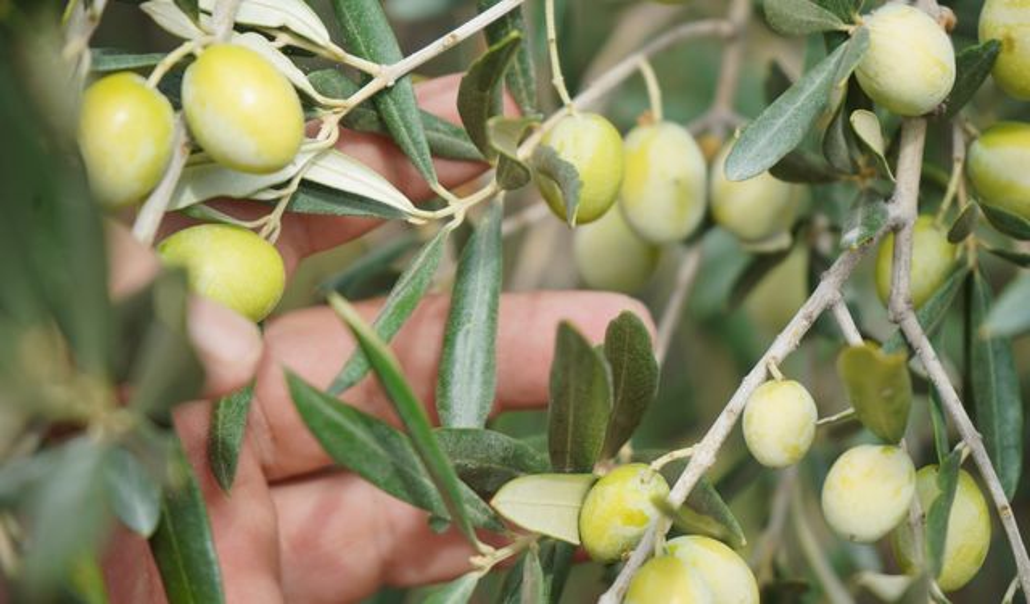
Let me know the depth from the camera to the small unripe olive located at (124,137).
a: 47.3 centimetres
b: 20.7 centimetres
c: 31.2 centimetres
c: 31.2 centimetres
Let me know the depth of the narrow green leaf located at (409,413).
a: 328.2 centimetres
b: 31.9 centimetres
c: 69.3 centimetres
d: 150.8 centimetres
b: 31.9 centimetres
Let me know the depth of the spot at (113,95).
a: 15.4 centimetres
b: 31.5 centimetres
b: 31.5 centimetres
